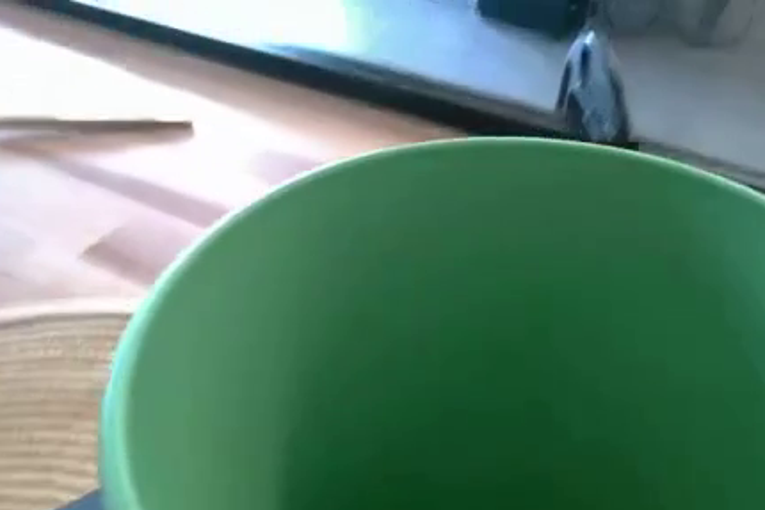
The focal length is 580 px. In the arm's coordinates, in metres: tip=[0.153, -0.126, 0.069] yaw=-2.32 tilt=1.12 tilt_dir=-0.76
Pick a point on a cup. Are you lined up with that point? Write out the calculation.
Cup: at (547, 391)
Spot straight below the gripper: (503, 441)
Offset right in the image ≈ 0.007 m
Offset up in the image ≈ 0.004 m
Image right, in the arm's axes = (cos(yaw), sin(yaw)) = (cos(-2.32), sin(-2.32)) = (-0.681, -0.732)
Image up, in the arm's axes = (-sin(yaw), cos(yaw)) = (0.732, -0.681)
Move = offset right × image right + offset up × image up = 0.007 × (-0.681, -0.732) + 0.004 × (0.732, -0.681) = (-0.002, -0.008) m
New position = tip + move = (0.153, -0.126) + (-0.002, -0.008) = (0.151, -0.134) m
Distance to move = √((-0.002)² + (-0.008)²) = 0.008 m
Lined up (within 0.02 m)? 0.008 < 0.02, so yes
